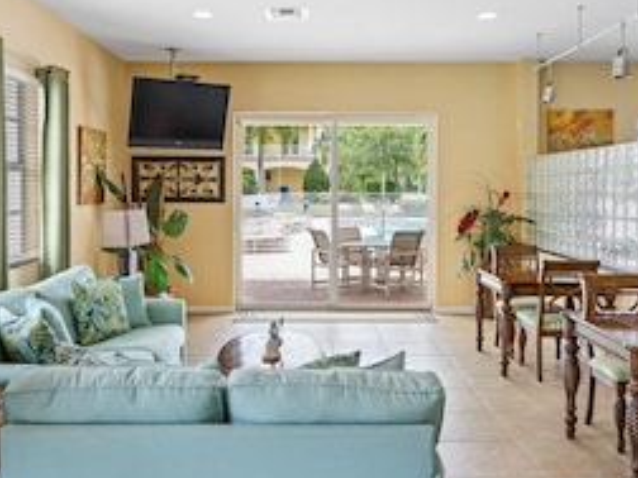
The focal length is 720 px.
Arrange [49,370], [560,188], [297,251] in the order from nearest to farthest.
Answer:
[49,370]
[560,188]
[297,251]

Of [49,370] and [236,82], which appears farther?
[236,82]

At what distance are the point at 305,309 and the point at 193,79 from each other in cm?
275

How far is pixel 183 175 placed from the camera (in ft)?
25.6

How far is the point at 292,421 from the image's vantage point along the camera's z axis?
7.28ft

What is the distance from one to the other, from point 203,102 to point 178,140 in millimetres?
446

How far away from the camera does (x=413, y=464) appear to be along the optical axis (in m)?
2.20

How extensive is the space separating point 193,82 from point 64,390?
5113 mm

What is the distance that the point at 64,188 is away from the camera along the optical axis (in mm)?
5701

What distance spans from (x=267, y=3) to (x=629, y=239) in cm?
319

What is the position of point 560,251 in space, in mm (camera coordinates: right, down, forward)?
(2281, 101, 6886)

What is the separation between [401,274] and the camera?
7.98 m

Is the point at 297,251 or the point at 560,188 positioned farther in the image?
the point at 297,251

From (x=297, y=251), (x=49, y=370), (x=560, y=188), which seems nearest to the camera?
(x=49, y=370)

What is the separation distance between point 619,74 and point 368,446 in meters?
3.96

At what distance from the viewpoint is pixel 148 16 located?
556 centimetres

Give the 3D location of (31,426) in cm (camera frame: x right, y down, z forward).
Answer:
(-85, 55, 218)

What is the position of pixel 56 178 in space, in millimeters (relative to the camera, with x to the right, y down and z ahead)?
(-2042, -486, 5603)

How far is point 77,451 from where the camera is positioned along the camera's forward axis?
216 centimetres

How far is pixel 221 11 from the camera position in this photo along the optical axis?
537cm

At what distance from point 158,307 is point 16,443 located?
3.22 meters

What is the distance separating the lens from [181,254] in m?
7.87
